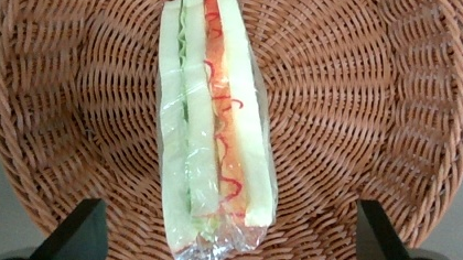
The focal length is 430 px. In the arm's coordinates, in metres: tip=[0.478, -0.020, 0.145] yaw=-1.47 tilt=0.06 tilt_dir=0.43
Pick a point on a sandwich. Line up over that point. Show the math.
Sandwich: at (214, 120)
Going straight down, the gripper lands at: (240, 177)
Offset right in the image ≈ -0.014 m
Offset up in the image ≈ 0.023 m
Image right, in the arm's axes = (cos(yaw), sin(yaw)) = (cos(-1.47), sin(-1.47)) = (0.101, -0.995)
Image up, in the arm's axes = (-sin(yaw), cos(yaw)) = (0.995, 0.101)
Move = offset right × image right + offset up × image up = -0.014 × (0.101, -0.995) + 0.023 × (0.995, 0.101) = (0.021, 0.016) m
Target = tip + move = (0.478, -0.020) + (0.021, 0.016) = (0.499, -0.004) m
Length of the move = √(0.021² + 0.016²) = 0.026 m
Lined up already (within 0.02 m)? 0.026 ≥ 0.02, so no
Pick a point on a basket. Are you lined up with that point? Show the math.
Basket: at (374, 55)
Going straight down, the gripper lands at: (240, 177)
Offset right in the image ≈ 0.083 m
Offset up in the image ≈ 0.047 m
Image right, in the arm's axes = (cos(yaw), sin(yaw)) = (cos(-1.47), sin(-1.47)) = (0.101, -0.995)
Image up, in the arm's axes = (-sin(yaw), cos(yaw)) = (0.995, 0.101)
Move = offset right × image right + offset up × image up = 0.083 × (0.101, -0.995) + 0.047 × (0.995, 0.101) = (0.055, -0.078) m
Target = tip + move = (0.478, -0.020) + (0.055, -0.078) = (0.533, -0.098) m
Length of the move = √(0.055² + (-0.078)²) = 0.095 m
Lined up (within 0.02 m)? 0.095 ≥ 0.02, so no
